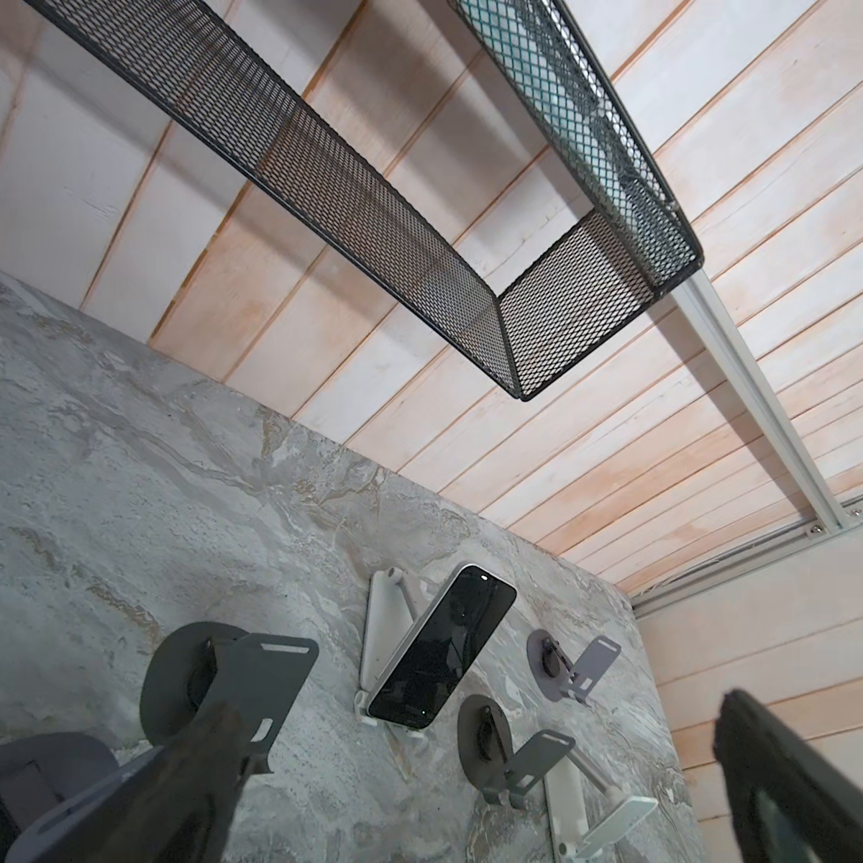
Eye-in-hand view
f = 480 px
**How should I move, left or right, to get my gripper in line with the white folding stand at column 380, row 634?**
Left.

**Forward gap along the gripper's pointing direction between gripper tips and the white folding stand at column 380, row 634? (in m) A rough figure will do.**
0.27 metres.

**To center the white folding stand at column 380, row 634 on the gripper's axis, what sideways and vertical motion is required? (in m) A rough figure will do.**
Left by 0.09 metres; down by 0.26 metres.

